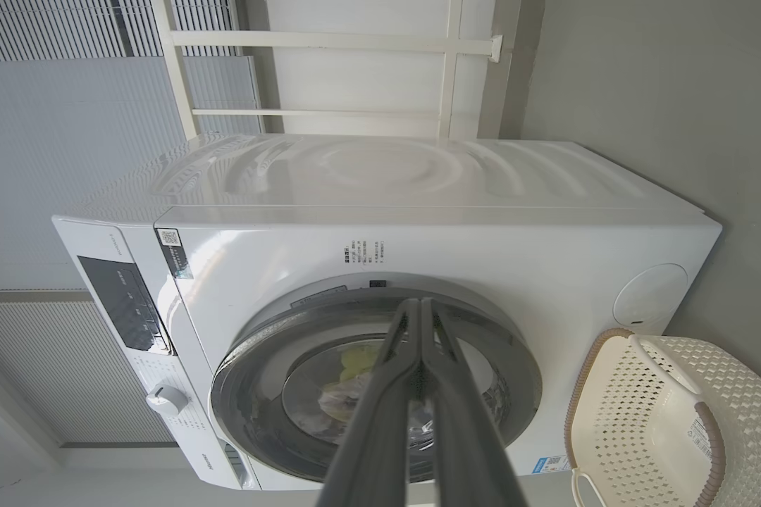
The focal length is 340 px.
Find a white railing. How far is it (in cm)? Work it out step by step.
Location: (455, 46)
Endpoints: (167, 69), (455, 69)
Size in pixels = 455 - 167 = 288 px
Real size ≈ 72.5 cm
Depth = focal length · real size / size in pixels = 340 · 72.5 / 288 = 85.6 cm
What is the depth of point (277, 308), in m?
0.402
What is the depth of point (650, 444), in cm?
53.8
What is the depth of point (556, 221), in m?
0.393
